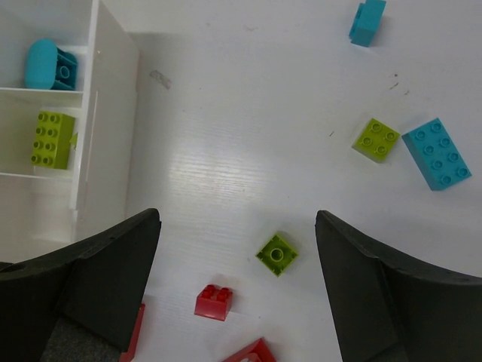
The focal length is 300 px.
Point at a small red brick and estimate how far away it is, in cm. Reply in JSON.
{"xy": [213, 302], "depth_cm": 29.2}
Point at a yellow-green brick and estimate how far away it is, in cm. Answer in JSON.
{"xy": [376, 139], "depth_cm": 28.9}
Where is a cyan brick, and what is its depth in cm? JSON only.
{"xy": [49, 64], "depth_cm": 32.4}
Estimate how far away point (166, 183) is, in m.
0.336
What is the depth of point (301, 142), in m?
0.317
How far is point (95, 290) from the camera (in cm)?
8.9
